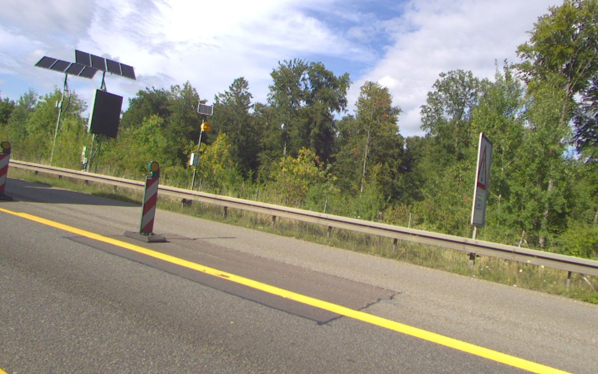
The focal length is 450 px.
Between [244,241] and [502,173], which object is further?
[502,173]

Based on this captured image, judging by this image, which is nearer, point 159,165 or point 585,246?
point 585,246

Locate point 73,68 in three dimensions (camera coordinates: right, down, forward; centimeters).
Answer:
(-1232, -625, 2557)

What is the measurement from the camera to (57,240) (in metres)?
7.92

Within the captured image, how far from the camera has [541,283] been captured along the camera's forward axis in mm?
9019

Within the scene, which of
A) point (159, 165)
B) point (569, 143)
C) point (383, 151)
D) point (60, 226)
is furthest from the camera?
point (383, 151)

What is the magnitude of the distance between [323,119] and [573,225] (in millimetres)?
55723

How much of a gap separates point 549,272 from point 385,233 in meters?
3.79

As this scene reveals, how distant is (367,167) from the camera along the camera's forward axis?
2652 inches

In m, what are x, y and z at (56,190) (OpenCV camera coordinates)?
(-9.10, 0.12, 17.65)

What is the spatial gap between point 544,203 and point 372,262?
48.4ft

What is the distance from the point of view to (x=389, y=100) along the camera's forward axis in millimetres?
64082

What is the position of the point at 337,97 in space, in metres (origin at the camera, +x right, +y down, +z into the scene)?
(6.63, -14.76, 75.98)

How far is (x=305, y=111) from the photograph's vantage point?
7207cm

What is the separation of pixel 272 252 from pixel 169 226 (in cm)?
349

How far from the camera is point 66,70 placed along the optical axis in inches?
990

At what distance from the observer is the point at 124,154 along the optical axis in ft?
121

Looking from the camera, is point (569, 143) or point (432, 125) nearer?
point (569, 143)

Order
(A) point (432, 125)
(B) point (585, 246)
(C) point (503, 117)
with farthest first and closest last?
(A) point (432, 125) > (C) point (503, 117) > (B) point (585, 246)

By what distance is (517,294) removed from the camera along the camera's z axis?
312 inches

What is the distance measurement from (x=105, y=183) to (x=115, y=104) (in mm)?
6287

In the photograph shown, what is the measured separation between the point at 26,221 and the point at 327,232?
7350 mm

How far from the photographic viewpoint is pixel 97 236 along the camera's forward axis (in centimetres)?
877
